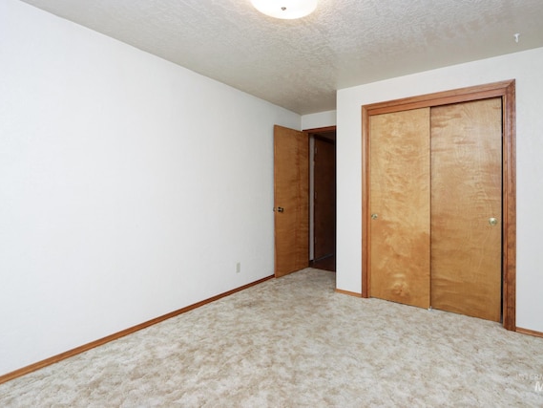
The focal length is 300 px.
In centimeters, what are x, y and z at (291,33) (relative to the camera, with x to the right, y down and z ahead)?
(15, -129, 231)

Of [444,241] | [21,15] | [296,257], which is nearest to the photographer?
[21,15]

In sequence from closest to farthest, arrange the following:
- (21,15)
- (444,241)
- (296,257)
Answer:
(21,15), (444,241), (296,257)

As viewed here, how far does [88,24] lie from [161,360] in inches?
98.4

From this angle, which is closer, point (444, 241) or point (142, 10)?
point (142, 10)

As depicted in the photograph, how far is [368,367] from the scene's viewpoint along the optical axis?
2084 millimetres

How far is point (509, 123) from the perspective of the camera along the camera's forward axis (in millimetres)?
2601

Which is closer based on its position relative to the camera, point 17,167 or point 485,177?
point 17,167

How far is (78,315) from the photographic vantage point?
2.30m

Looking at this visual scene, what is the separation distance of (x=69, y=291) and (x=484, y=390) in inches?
112

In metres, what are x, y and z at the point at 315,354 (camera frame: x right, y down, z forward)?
(0.33, 1.12, 2.25)

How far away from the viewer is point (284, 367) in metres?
2.10

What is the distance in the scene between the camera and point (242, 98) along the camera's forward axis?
12.3 feet

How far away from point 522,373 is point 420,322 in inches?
33.9

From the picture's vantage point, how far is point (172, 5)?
1.97 m

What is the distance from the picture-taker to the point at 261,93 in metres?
3.78

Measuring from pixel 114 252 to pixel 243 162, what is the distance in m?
1.83

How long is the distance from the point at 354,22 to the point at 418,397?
2.48 m

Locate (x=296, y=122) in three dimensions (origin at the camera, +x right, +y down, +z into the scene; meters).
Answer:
(0.39, -1.28, 4.76)

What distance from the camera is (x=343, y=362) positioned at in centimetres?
214

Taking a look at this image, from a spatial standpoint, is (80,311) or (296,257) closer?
(80,311)

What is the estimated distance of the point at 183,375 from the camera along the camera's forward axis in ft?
6.63

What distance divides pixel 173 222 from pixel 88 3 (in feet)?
5.85
